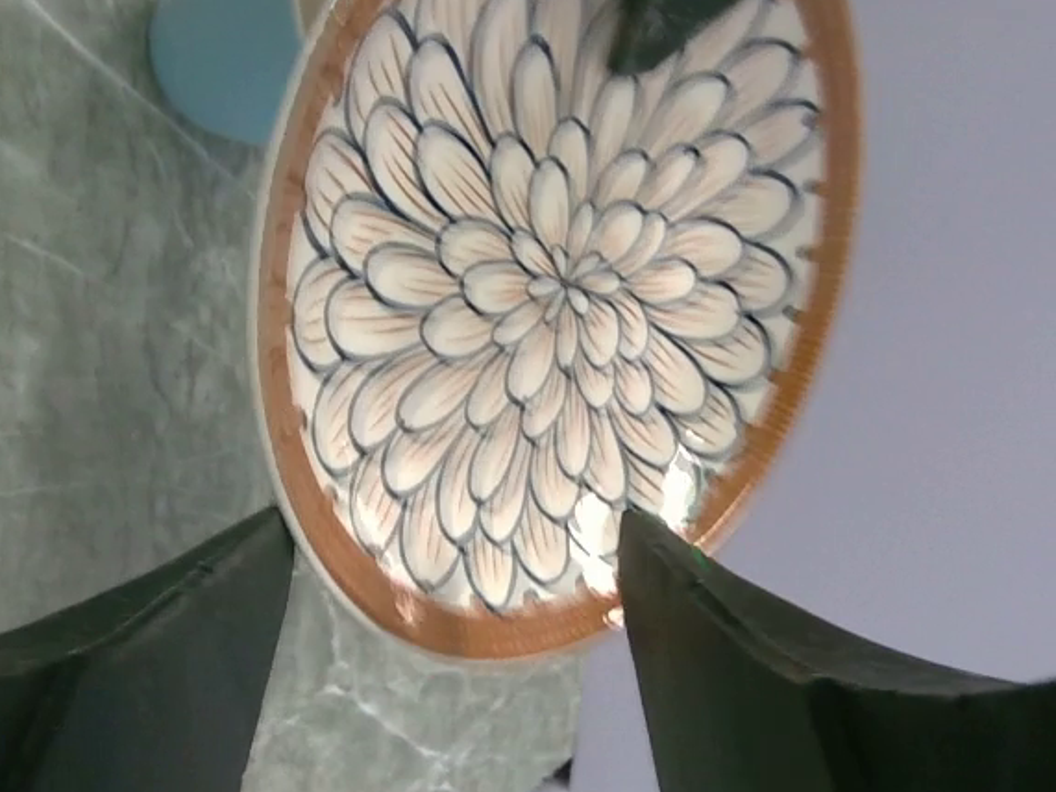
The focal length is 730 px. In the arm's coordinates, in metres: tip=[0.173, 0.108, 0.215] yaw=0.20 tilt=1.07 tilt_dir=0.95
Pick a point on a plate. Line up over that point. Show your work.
Plate: pixel (548, 289)
Spot straight below the gripper: (347, 495)
Offset right in the image: about 0.068 m
Offset up in the image: about 0.044 m
Image right, in the arm's axes = (cos(yaw), sin(yaw)) = (cos(0.20), sin(0.20)) = (0.980, 0.199)
Image up, in the arm's axes = (-sin(yaw), cos(yaw)) = (-0.199, 0.980)
Move = offset right * image right + offset up * image up = 0.068 * (0.980, 0.199) + 0.044 * (-0.199, 0.980) = (0.058, 0.057) m
Target = tip + move = (0.173, 0.108) + (0.058, 0.057) = (0.231, 0.165) m
Distance to move = sqrt(0.058^2 + 0.057^2) = 0.081 m
Already lined up (within 0.02 m)? 0.081 >= 0.02, so no
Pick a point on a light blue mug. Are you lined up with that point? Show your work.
Light blue mug: pixel (224, 49)
Spot straight below the gripper: (347, 495)
Offset right in the image: about 0.061 m (measured parallel to the ground, though from here the point appears left of the landing spot)
Offset up in the image: about 0.125 m
Image right, in the arm's axes = (cos(yaw), sin(yaw)) = (cos(0.20), sin(0.20)) = (0.980, 0.199)
Image up, in the arm's axes = (-sin(yaw), cos(yaw)) = (-0.199, 0.980)
Move = offset right * image right + offset up * image up = 0.061 * (0.980, 0.199) + 0.125 * (-0.199, 0.980) = (0.035, 0.135) m
Target = tip + move = (0.173, 0.108) + (0.035, 0.135) = (0.208, 0.243) m
Distance to move = sqrt(0.035^2 + 0.135^2) = 0.139 m
Lined up (within 0.02 m)? 0.139 >= 0.02, so no
